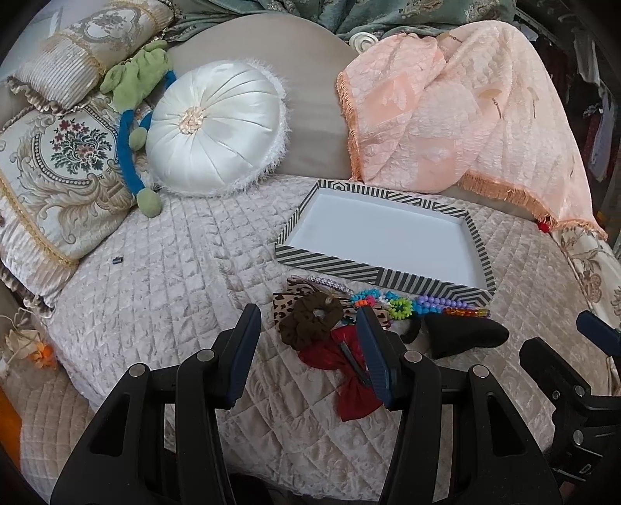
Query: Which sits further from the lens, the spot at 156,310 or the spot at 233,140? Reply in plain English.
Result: The spot at 233,140 sits farther back.
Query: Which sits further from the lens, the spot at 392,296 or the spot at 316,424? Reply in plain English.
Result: The spot at 392,296 sits farther back.
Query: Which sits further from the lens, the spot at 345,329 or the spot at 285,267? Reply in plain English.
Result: The spot at 285,267 sits farther back.
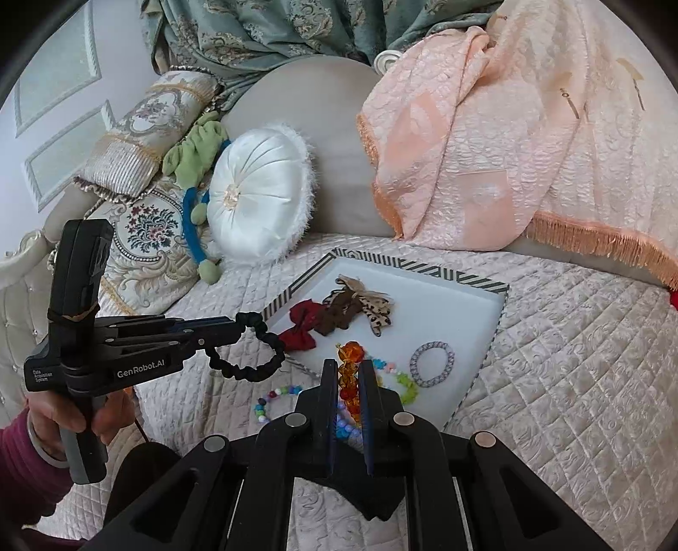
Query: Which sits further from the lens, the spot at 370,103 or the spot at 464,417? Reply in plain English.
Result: The spot at 370,103 sits farther back.
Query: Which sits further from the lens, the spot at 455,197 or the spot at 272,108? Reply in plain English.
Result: The spot at 272,108 sits farther back.
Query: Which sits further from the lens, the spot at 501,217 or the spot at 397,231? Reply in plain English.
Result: The spot at 397,231 sits farther back.
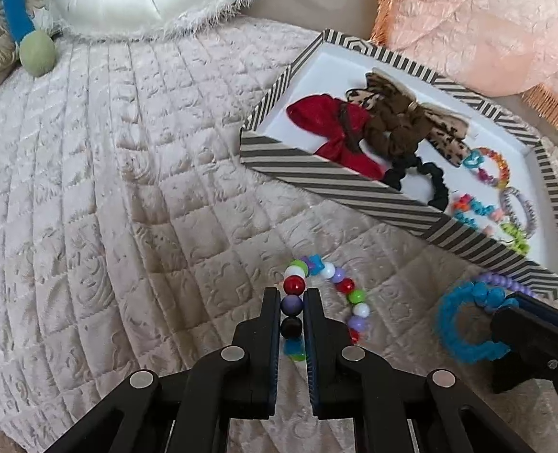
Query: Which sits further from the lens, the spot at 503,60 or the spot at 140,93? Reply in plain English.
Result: The spot at 503,60 sits farther back.
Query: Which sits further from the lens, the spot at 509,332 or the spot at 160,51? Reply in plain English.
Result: The spot at 160,51 sits farther back.
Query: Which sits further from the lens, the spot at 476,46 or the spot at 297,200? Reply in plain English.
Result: The spot at 476,46 sits farther back.
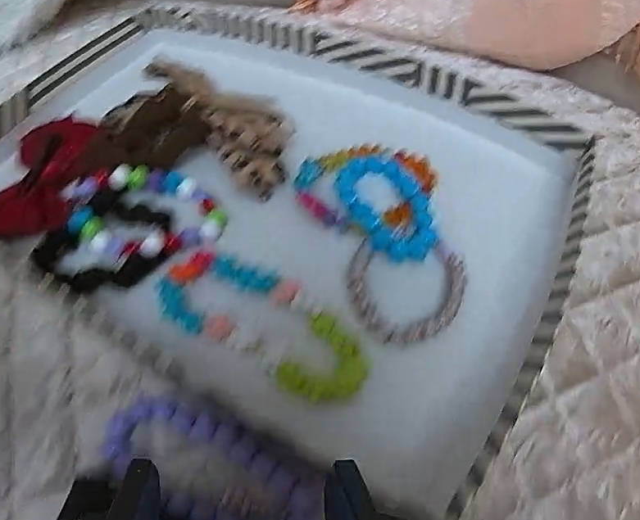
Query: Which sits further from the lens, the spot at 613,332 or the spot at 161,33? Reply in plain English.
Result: The spot at 161,33 sits farther back.
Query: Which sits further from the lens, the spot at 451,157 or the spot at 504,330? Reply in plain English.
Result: The spot at 451,157 sits farther back.
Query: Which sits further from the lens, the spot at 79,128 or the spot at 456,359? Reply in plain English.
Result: The spot at 79,128 sits farther back.
